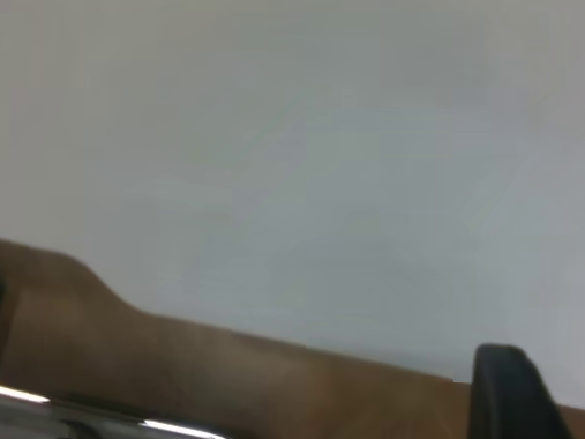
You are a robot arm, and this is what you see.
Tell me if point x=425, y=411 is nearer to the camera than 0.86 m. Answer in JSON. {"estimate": true}
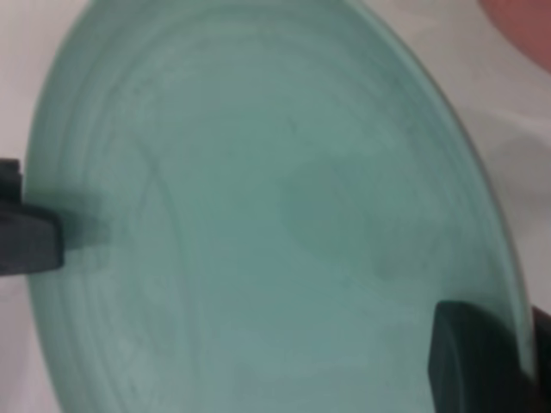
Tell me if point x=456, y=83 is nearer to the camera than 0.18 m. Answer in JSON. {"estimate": false}
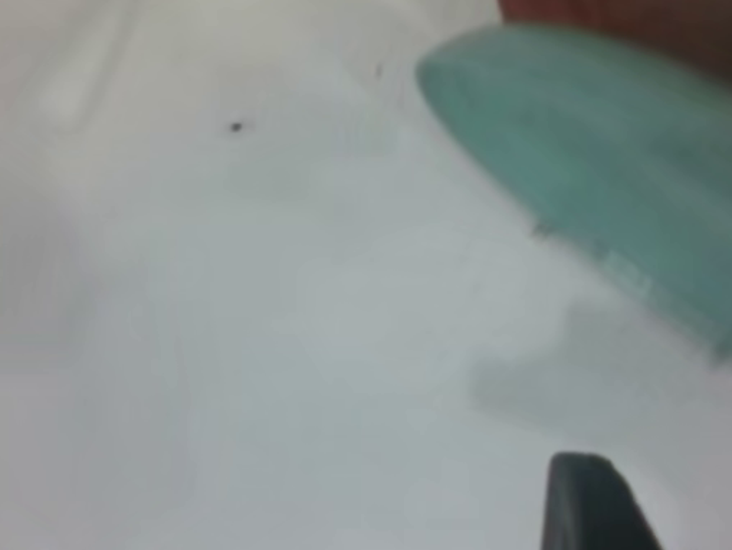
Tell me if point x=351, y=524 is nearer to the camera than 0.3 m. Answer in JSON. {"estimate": false}
